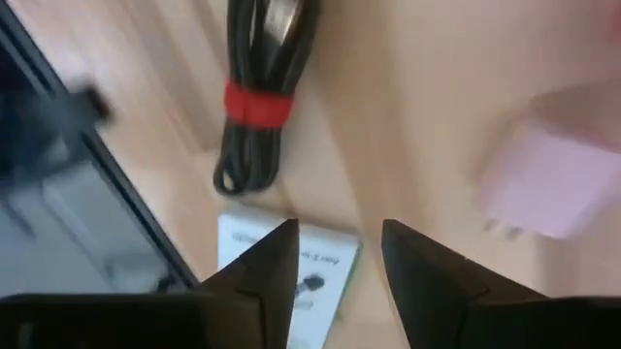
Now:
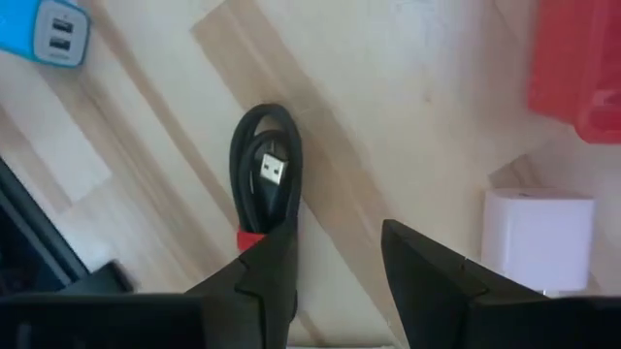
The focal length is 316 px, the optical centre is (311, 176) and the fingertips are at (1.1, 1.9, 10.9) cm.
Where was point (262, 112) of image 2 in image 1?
out of view
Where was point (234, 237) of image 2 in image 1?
[222, 88]
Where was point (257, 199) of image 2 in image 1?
[255, 52]
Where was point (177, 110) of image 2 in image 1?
out of view
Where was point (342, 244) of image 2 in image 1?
[337, 127]
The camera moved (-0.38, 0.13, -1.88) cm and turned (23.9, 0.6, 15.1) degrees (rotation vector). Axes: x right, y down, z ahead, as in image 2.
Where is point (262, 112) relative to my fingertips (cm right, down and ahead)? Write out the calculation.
In image 1: out of view, so can't triangulate
Depth by eye ~ 16.1 cm
Right of the camera = (x - centre x) * depth / focal length = (262 - 311) * 16.1 / 316 = -2.5 cm
Down from the camera = (y - centre y) * depth / focal length = (112 - 176) * 16.1 / 316 = -3.3 cm
From the fingertips = (right, down, depth) - fingertips = (-2.5, -3.3, 16.1) - (1.1, 1.9, 10.9) = (-3.6, -5.2, 5.2) cm
Is that point where the fingertips would close? no
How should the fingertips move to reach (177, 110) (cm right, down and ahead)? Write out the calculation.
In image 1: out of view, so can't triangulate
Depth by eye ~ 17.6 cm
Right of the camera = (x - centre x) * depth / focal length = (177 - 311) * 17.6 / 316 = -7.5 cm
Down from the camera = (y - centre y) * depth / focal length = (110 - 176) * 17.6 / 316 = -3.7 cm
From the fingertips = (right, down, depth) - fingertips = (-7.5, -3.7, 17.6) - (1.1, 1.9, 10.9) = (-8.6, -5.6, 6.7) cm
Is that point where the fingertips would close? no
